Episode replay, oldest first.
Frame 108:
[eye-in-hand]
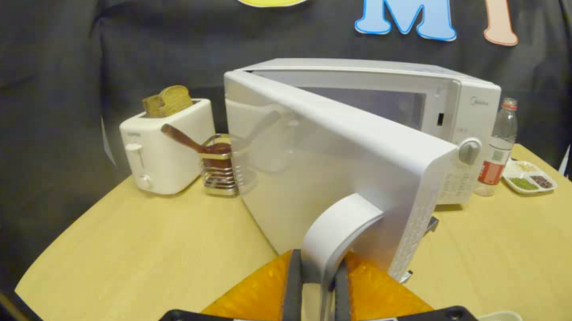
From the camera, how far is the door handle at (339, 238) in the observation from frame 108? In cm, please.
~11.5 cm
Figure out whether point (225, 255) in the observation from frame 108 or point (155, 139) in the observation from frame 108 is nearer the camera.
point (225, 255) in the observation from frame 108
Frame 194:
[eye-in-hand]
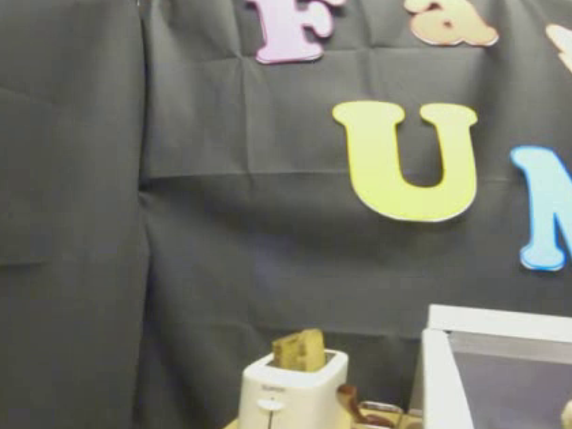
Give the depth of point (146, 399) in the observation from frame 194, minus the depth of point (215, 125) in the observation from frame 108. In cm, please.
16.7 cm
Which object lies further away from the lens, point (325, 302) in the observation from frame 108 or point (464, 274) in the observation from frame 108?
point (464, 274) in the observation from frame 108
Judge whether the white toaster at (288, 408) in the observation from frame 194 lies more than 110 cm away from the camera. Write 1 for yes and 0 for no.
0
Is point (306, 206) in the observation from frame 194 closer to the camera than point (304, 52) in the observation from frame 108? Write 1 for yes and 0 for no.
0
